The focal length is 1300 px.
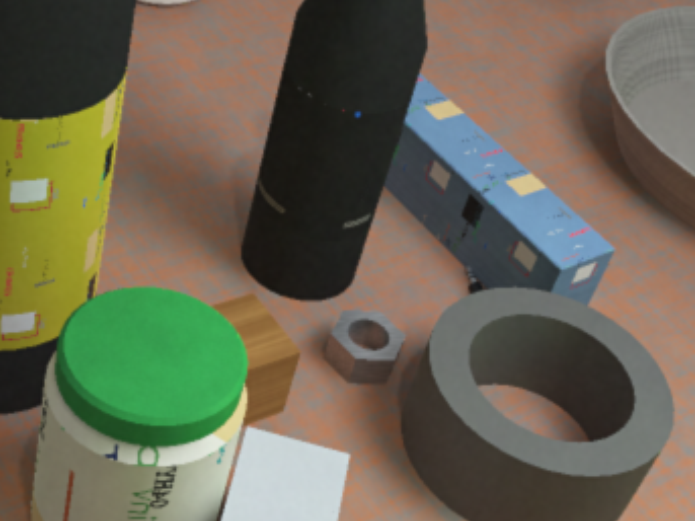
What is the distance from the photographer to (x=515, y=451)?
0.534 meters

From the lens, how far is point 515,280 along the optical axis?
66.3cm

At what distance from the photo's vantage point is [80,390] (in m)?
0.433

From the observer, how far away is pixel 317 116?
0.574m

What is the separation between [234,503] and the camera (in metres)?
0.483

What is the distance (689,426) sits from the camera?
2.100ft

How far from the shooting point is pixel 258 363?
549 mm
